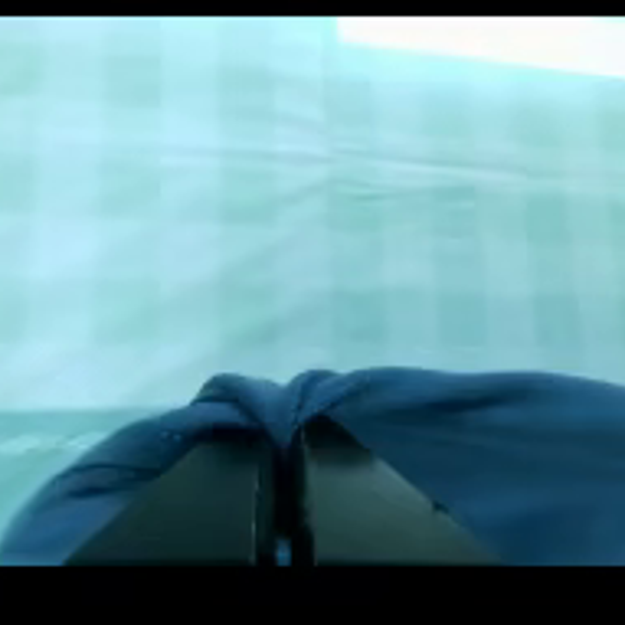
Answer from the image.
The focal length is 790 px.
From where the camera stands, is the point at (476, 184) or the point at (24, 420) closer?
point at (24, 420)
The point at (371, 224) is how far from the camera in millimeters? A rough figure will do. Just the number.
550
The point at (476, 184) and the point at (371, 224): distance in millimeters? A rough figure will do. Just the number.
91
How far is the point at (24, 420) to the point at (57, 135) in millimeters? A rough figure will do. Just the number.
182
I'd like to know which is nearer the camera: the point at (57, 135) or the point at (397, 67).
point at (57, 135)
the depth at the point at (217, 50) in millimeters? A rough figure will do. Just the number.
547
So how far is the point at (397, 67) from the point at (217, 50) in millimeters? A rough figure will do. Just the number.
135
